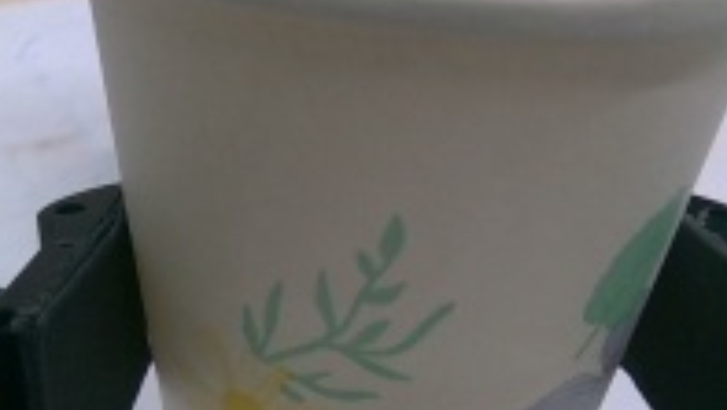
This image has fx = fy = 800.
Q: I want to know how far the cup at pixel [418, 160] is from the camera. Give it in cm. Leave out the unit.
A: 6.1
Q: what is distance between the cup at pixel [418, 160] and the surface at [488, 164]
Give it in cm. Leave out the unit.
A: 0.5
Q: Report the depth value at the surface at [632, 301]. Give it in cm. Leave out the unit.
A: 7.8
